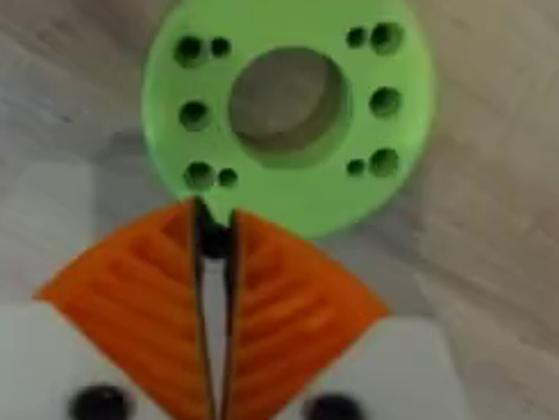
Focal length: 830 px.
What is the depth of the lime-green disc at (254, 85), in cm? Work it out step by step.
Actual span ≈ 8.8 cm
Endpoints: (146, 66), (432, 117)
Apparent span = √((432 - 146)² + (117 - 66)²) = 291 px
Distance = focal length × actual span / apparent span = 830 × 8.8 / 291 = 25.1 cm
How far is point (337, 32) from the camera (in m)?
0.24
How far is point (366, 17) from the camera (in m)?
0.24
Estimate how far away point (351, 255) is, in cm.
29.3
